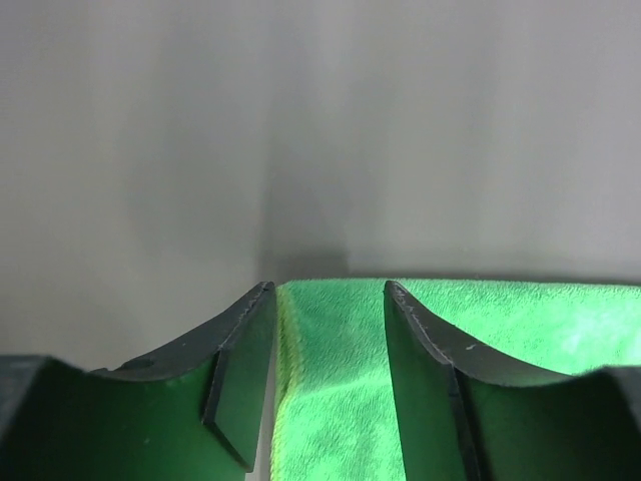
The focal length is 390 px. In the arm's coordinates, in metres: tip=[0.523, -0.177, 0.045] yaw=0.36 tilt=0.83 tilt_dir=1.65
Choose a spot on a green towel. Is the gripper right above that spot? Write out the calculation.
Green towel: pixel (335, 431)
Where the gripper would land: (320, 285)
Gap right in the picture ≈ 0.010 m
Gap up in the picture ≈ -0.071 m
Picture right, in the arm's axes = (cos(yaw), sin(yaw)) = (cos(0.36), sin(0.36)) = (0.936, 0.352)
Picture up, in the arm's axes = (-sin(yaw), cos(yaw)) = (-0.352, 0.936)
Move = gap right × picture right + gap up × picture up = 0.010 × (0.936, 0.352) + (-0.071) × (-0.352, 0.936) = (0.034, -0.063) m
Target = tip + move = (0.523, -0.177) + (0.034, -0.063) = (0.557, -0.240) m
Length of the move = √(0.034² + (-0.063)²) = 0.072 m
Lined up (within 0.02 m)? 0.072 ≥ 0.02, so no
